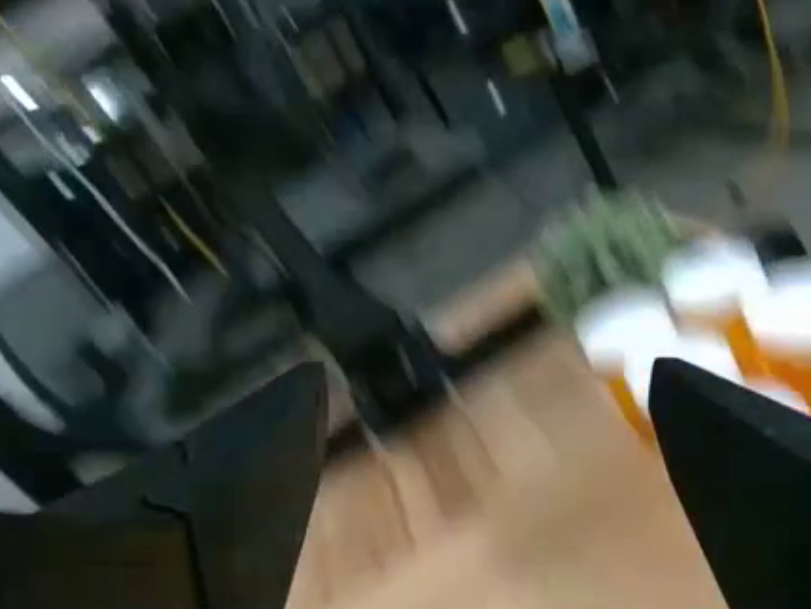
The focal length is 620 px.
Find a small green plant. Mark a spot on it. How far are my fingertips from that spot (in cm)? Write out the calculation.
Where the fingertips would meet: pixel (499, 382), depth ≈ 10.9 cm
Small green plant: pixel (602, 248), depth ≈ 57.8 cm
Ahead = object depth − fingertip depth = 57.8 − 10.9 = 46.9 cm
Right of the fingertips ≈ 14.2 cm
Down from the fingertips ≈ -4.6 cm
Straight-line distance = √(ahead² + right² + down²) = √(46.9² + 14.2² + (-4.6)²) = 49.2 cm
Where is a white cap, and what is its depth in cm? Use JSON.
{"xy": [715, 277], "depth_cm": 30.6}
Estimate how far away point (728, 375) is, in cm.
24.7
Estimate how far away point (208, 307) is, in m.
1.286
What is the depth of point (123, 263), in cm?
304.5
